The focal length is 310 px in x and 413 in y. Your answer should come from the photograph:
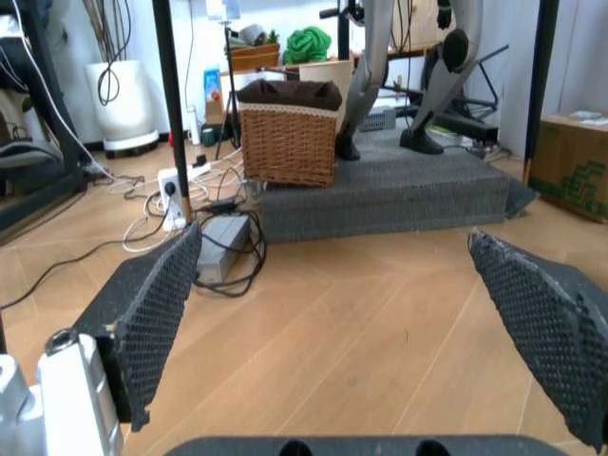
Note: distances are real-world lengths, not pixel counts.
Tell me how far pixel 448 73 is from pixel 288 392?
0.96 m

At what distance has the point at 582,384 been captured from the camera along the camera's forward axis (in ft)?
0.28

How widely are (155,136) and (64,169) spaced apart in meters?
0.83

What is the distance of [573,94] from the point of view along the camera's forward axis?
3.731 feet

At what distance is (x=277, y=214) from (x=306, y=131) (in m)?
0.21

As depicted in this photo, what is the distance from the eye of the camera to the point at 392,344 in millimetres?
617

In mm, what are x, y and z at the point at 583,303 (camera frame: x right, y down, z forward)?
(78, 15, 84)

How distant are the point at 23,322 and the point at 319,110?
0.90 m

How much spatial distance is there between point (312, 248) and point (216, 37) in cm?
202.8

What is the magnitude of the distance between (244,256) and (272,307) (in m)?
0.24

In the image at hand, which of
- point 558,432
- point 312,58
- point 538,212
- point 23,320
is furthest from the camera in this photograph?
point 312,58

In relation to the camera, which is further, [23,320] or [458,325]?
[23,320]

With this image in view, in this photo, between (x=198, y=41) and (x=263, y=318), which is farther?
(x=198, y=41)

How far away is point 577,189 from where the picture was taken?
3.130 ft

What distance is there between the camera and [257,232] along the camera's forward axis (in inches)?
41.98

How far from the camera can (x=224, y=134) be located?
2401 millimetres

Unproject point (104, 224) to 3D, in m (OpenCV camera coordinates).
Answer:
(-0.817, -0.012, 1.264)

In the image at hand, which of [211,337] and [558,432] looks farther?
[211,337]

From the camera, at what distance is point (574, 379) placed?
86 mm

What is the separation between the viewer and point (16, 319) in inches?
31.43

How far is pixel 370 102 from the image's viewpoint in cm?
108.3

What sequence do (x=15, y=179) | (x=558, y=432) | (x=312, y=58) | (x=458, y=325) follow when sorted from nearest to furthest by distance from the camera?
1. (x=558, y=432)
2. (x=458, y=325)
3. (x=15, y=179)
4. (x=312, y=58)

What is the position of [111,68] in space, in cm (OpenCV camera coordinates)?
(-129.8, -81.7, 208.7)
